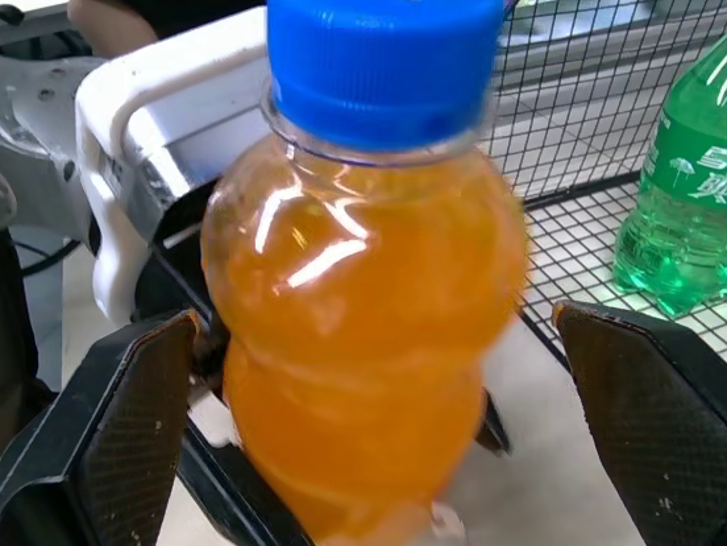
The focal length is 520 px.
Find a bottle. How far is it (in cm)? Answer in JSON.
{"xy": [365, 259], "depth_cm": 7.5}
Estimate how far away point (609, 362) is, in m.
0.084
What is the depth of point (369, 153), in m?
0.065
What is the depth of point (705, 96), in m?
0.210
